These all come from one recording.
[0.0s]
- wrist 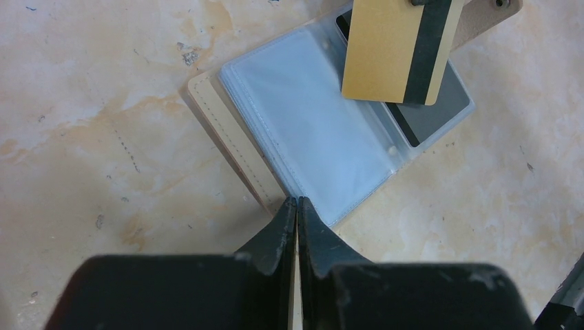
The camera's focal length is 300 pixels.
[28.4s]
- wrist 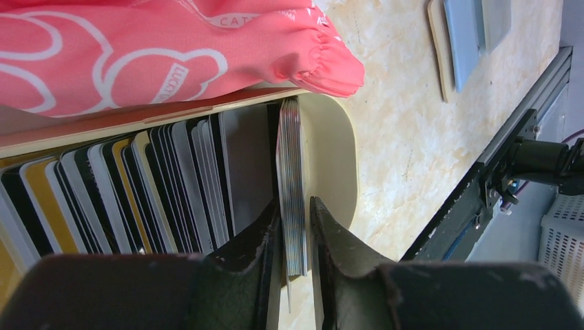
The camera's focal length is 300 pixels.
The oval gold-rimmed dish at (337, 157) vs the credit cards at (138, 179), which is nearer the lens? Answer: The credit cards.
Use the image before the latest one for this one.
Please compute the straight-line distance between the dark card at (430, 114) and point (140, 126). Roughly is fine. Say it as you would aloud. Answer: One hundred fifty-six millimetres.
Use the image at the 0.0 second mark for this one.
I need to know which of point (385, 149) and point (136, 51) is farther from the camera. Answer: Point (385, 149).
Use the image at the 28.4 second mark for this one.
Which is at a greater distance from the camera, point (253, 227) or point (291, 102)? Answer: Point (291, 102).
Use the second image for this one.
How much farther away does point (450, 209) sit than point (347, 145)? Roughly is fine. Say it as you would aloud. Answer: Two hundred four millimetres.
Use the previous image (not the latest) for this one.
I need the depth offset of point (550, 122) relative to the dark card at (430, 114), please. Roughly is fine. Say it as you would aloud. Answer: Fifty-nine millimetres.
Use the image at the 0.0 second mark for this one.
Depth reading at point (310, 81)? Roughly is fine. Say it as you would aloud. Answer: One hundred fifty-five millimetres.
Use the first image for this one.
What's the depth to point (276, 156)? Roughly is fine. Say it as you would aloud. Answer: One hundred forty-six millimetres.
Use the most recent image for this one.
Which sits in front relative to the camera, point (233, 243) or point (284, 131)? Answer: Point (233, 243).
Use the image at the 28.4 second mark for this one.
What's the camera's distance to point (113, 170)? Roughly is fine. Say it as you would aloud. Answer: One hundred ten millimetres.
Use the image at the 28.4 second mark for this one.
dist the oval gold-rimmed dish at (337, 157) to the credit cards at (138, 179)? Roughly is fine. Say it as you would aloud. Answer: One hundred eight millimetres.
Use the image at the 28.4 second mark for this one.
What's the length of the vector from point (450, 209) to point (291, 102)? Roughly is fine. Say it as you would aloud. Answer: Three hundred twenty millimetres.
